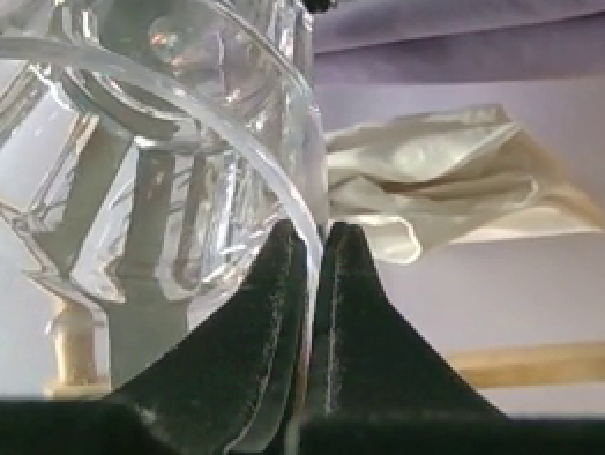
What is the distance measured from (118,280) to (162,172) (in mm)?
22

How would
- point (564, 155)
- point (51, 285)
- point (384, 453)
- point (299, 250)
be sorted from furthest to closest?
point (564, 155)
point (51, 285)
point (299, 250)
point (384, 453)

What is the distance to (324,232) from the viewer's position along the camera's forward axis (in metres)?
0.136

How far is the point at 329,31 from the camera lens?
0.551 m

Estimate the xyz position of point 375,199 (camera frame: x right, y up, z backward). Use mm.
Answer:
(44, 18, -547)

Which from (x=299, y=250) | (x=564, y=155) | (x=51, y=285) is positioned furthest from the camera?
(x=564, y=155)

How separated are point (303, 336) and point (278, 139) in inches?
1.89

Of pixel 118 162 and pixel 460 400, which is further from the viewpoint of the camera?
pixel 118 162

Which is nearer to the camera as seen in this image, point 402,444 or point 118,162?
point 402,444

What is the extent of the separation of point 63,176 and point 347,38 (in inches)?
15.64

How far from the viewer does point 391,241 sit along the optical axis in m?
0.533

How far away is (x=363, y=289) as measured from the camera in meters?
0.109

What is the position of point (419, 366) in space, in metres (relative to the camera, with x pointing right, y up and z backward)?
(0.011, -0.013, -0.086)

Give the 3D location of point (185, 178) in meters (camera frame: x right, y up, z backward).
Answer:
(-0.023, 0.010, -0.180)

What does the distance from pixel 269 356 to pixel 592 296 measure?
72.6 centimetres

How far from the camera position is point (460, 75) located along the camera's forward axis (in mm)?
563

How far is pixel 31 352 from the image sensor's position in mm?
171

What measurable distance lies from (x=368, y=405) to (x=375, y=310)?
0.068 metres

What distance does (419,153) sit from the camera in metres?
0.544

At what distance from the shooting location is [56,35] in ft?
0.425

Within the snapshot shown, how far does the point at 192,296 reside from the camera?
0.580 ft

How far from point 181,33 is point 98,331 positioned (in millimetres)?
62

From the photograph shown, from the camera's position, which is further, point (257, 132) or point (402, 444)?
point (257, 132)
